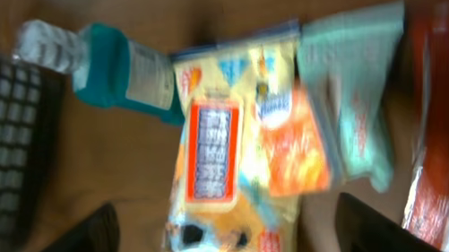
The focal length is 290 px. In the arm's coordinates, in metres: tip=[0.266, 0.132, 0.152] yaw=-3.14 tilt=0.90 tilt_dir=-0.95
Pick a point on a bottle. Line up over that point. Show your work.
Bottle: at (121, 72)
Where the gripper would land: (346, 207)
Error right in the picture ~ -0.152 m
Error up in the picture ~ 0.112 m
Picture right, in the arm's axes = (cos(yaw), sin(yaw)) = (cos(-3.14), sin(-3.14)) = (-1.000, -0.002)
Picture up, in the arm's axes = (-sin(yaw), cos(yaw)) = (0.002, -1.000)
Move = error right * picture right + error up * picture up = -0.152 * (-1.000, -0.002) + 0.112 * (0.002, -1.000) = (0.152, -0.112) m
New position = tip + move = (0.266, 0.132) + (0.152, -0.112) = (0.418, 0.020) m
Length of the move = sqrt(0.152**2 + (-0.112)**2) = 0.189 m
Lined up to begin with (within 0.02 m)? 0.189 >= 0.02, so no
